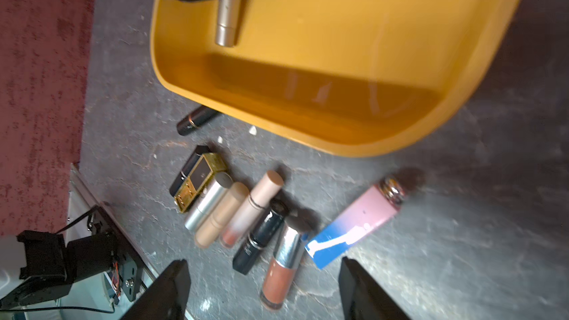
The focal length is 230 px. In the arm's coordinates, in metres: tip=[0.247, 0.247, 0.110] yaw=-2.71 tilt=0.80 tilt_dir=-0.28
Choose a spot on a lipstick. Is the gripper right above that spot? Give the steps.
Lipstick: pixel (227, 18)
Where the gripper would land: (334, 225)
Offset right in the picture ≈ -0.099 m
Offset up in the picture ≈ 0.167 m
Picture right, in the arm's axes = (cos(yaw), sin(yaw)) = (cos(-2.71), sin(-2.71)) = (-0.908, -0.418)
Picture up, in the arm's axes = (-sin(yaw), cos(yaw)) = (0.418, -0.908)
Move = offset right × picture right + offset up × picture up = -0.099 × (-0.908, -0.418) + 0.167 × (0.418, -0.908) = (0.160, -0.110) m
New position = tip + move = (0.247, 0.247) + (0.160, -0.110) = (0.407, 0.137) m
Length of the move = √(0.160² + (-0.110)²) = 0.194 m
Lined up (within 0.02 m)? 0.194 ≥ 0.02, so no
